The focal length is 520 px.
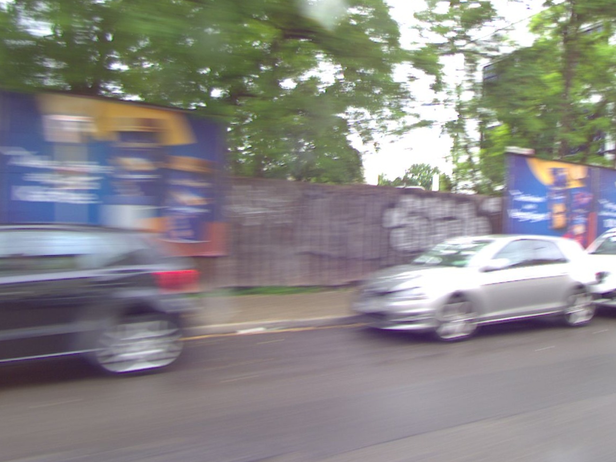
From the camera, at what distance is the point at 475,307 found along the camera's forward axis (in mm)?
7043

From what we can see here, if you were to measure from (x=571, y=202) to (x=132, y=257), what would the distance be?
13.1 m

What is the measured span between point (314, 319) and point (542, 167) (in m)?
9.14

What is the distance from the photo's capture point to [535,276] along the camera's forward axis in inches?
299

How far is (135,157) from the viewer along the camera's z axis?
9.50 m

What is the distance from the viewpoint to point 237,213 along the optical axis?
10356 mm

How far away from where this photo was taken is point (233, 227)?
10292 mm

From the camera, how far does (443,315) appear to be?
6801 mm

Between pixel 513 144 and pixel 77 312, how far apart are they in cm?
1167

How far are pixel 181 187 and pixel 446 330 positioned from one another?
548 centimetres

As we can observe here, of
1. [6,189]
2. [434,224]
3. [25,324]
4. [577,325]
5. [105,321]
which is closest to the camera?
[25,324]

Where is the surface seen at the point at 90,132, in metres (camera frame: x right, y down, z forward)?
(-3.58, -1.57, 9.22)

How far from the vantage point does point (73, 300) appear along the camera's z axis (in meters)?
4.99

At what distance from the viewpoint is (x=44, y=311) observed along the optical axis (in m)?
4.96

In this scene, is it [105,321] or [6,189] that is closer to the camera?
[105,321]

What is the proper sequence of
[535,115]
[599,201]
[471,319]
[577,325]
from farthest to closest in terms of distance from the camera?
1. [599,201]
2. [535,115]
3. [577,325]
4. [471,319]

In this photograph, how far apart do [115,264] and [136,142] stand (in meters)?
4.65

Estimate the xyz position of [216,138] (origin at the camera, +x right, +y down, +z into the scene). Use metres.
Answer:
(-1.68, -1.67, 10.07)

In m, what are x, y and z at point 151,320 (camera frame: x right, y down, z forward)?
(-1.53, 0.85, 5.40)

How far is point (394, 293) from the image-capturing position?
6963 mm

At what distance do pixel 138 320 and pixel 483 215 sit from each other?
32.8ft

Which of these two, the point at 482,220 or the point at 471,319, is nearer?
the point at 471,319

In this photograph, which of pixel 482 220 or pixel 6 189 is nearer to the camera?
pixel 6 189
